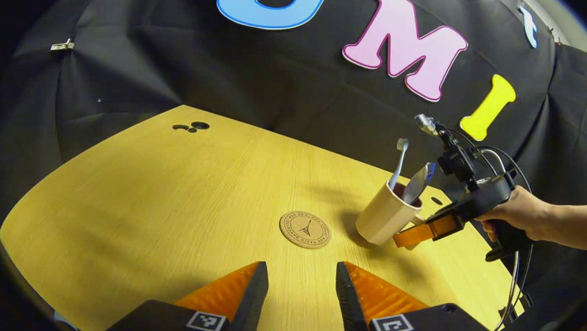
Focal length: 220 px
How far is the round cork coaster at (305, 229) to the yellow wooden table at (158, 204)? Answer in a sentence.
The straight-line distance between the round cork coaster at (305, 229) and the yellow wooden table at (158, 204) is 9.5 inches.

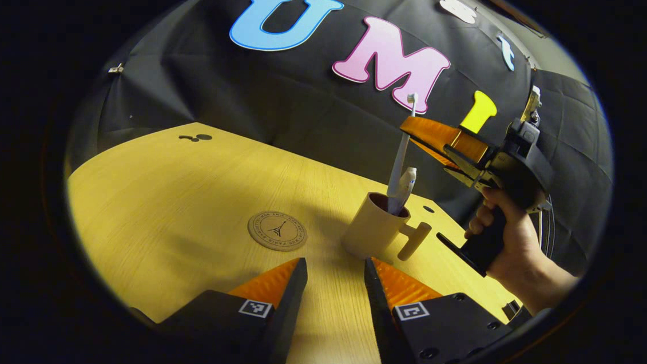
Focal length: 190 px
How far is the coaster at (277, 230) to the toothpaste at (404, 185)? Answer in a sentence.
The straight-line distance between the coaster at (277, 230) and the toothpaste at (404, 185) is 7.9 inches.

